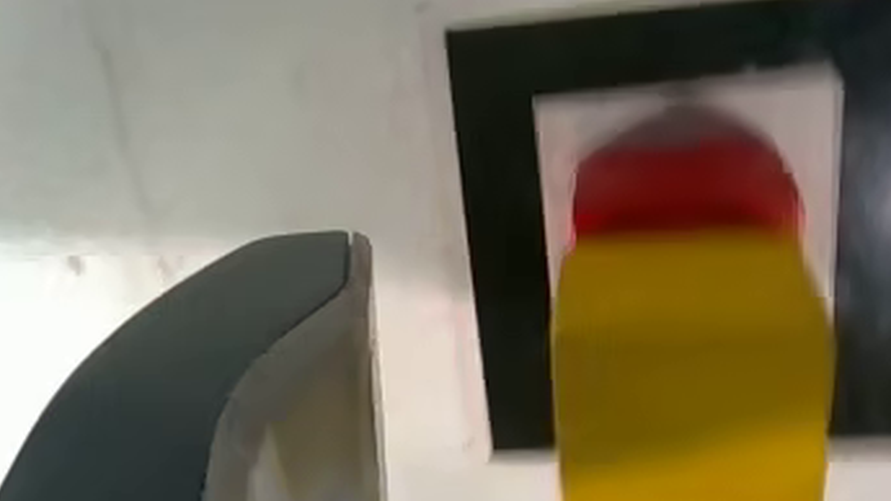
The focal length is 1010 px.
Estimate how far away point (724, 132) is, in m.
0.211
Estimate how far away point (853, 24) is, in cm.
19.7
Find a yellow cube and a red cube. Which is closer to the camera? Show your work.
Yellow cube: pixel (693, 380), depth ≈ 15.2 cm
Red cube: pixel (685, 182), depth ≈ 18.2 cm
Depths: 15.2 < 18.2
Closer to the camera: yellow cube
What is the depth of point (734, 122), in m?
0.210
